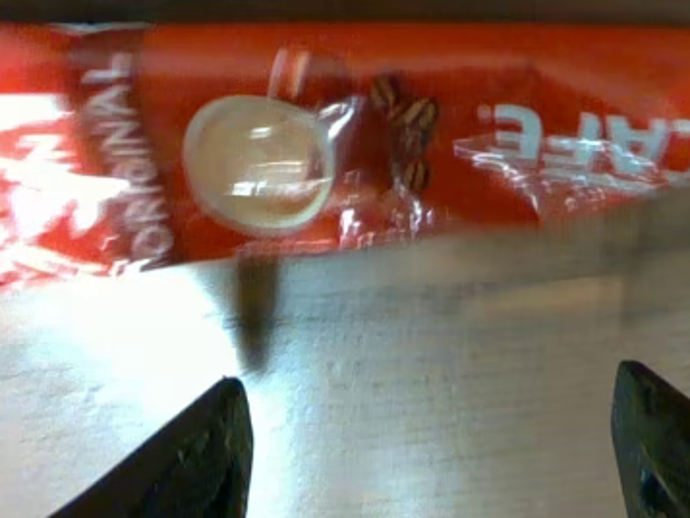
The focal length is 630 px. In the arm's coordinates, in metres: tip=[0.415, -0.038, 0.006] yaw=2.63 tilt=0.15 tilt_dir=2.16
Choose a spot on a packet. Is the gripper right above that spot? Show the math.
Packet: at (31, 151)
Going straight down, the gripper lands at: (403, 351)
Error right in the picture ~ -0.043 m
Error up in the picture ~ 0.047 m
Picture right, in the arm's axes = (cos(yaw), sin(yaw)) = (cos(2.63), sin(2.63)) = (-0.872, 0.490)
Picture up, in the arm's axes = (-sin(yaw), cos(yaw)) = (-0.490, -0.872)
Move = error right * picture right + error up * picture up = -0.043 * (-0.872, 0.490) + 0.047 * (-0.490, -0.872) = (0.014, -0.062) m
Target = tip + move = (0.415, -0.038) + (0.014, -0.062) = (0.429, -0.100) m
Length of the move = sqrt(0.014**2 + (-0.062)**2) = 0.064 m
Lined up (within 0.02 m)? 0.064 >= 0.02, so no
